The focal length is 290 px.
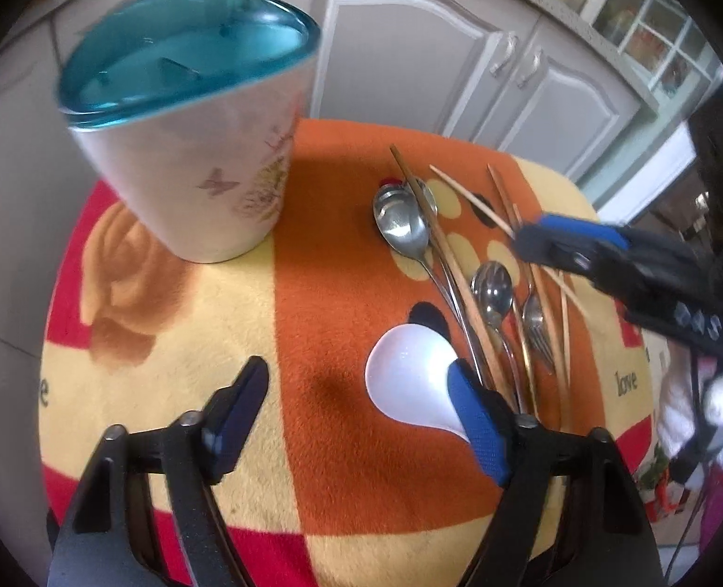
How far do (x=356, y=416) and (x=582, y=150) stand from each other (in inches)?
34.91

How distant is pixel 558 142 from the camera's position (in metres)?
0.549

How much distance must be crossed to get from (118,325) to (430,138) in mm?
313

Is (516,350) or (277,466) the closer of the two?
(277,466)

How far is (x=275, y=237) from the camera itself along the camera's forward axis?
176 millimetres

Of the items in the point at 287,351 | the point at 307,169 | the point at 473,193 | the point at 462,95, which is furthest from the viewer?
the point at 462,95

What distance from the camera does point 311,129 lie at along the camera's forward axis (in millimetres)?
228

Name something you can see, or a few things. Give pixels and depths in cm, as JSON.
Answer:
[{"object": "cream flowered utensil holder", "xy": [188, 126], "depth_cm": 6.8}, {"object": "fork", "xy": [535, 323], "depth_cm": 18.6}, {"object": "large metal spoon", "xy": [404, 220], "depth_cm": 18.2}, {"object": "small metal spoon", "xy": [492, 290], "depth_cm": 17.0}, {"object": "white ceramic spoon", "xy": [408, 384], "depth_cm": 15.2}]

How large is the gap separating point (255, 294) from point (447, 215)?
15.5 cm

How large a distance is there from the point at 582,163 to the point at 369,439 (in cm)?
93.4

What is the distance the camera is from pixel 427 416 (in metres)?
0.146

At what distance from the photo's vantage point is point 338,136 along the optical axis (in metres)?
0.231

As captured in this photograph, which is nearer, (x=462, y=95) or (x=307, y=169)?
(x=307, y=169)

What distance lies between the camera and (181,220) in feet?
0.375

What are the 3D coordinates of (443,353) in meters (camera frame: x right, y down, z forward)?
(0.048, 0.035, 0.161)

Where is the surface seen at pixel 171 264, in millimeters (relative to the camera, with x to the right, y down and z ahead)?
(-120, -18, 152)

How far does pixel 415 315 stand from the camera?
0.173 metres

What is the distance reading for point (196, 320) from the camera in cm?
14.3
